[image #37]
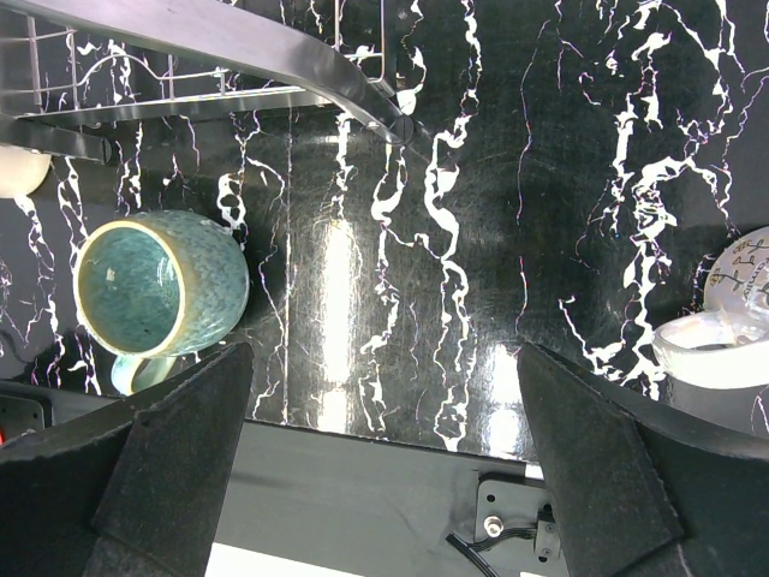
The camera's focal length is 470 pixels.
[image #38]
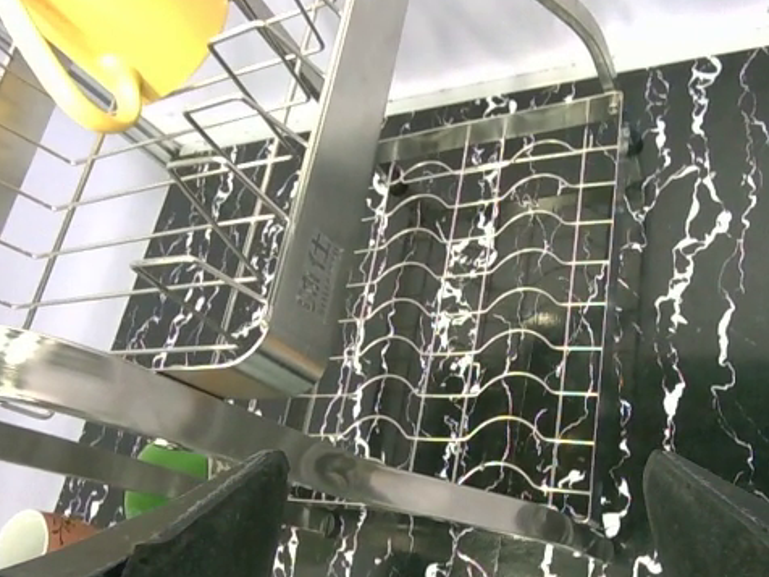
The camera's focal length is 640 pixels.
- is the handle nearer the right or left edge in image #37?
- left
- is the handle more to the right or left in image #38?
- left
